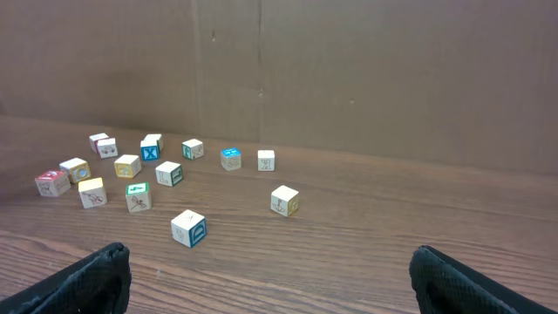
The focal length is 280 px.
distance from fingertips to the pale cube at pixel (138, 194) - 36 cm
camera-to-block at pixel (188, 226) distance - 34 cm
the white cube at pixel (283, 195) ahead of fingertips along the tool axis - 27 cm
the block at pixel (188, 226) horizontal offset from tool tip - 11 cm left
